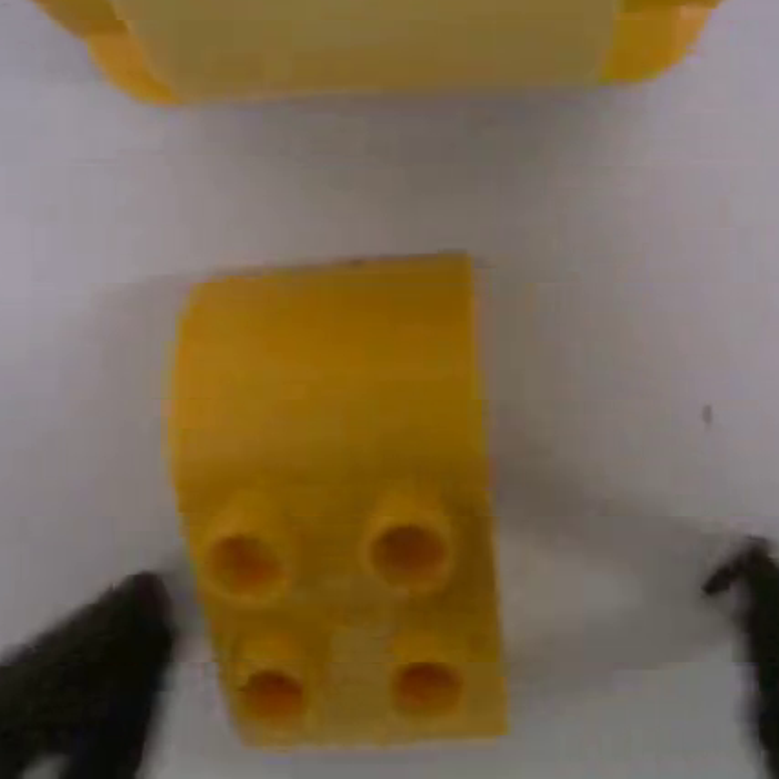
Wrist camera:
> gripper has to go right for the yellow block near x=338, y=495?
No
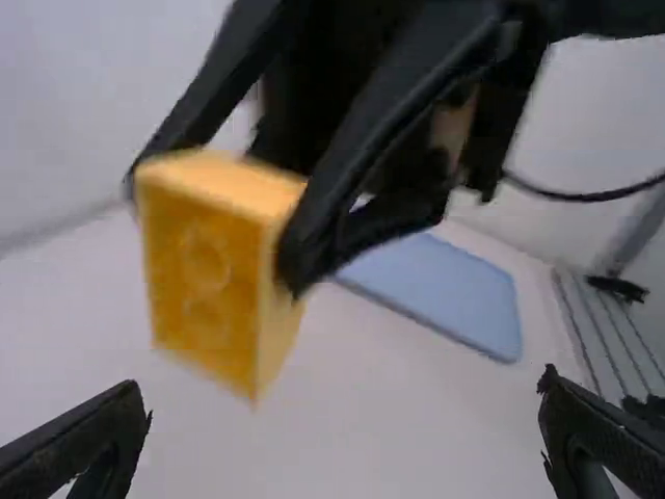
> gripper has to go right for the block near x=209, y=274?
No
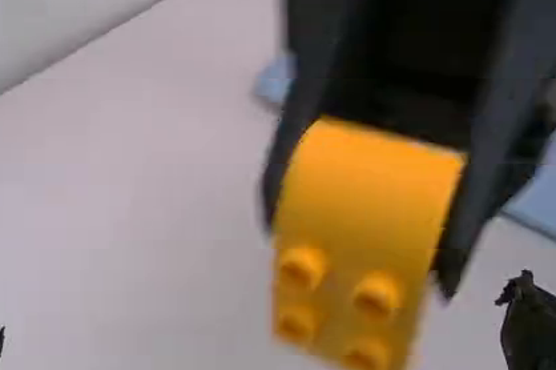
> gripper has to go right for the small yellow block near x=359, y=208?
Yes
